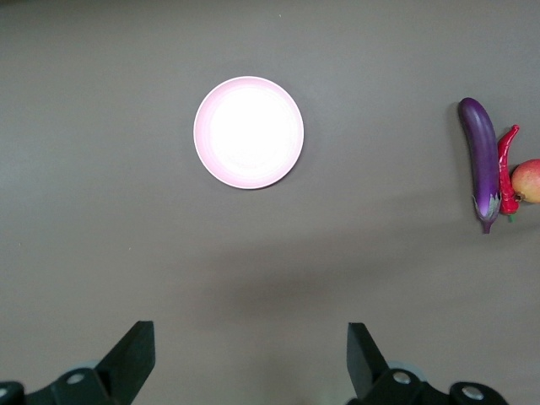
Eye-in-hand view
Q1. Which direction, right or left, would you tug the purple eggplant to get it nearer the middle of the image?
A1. left

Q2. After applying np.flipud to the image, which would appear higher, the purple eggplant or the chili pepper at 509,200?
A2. the chili pepper

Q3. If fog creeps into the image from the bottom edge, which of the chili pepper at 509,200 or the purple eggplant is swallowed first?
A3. the chili pepper

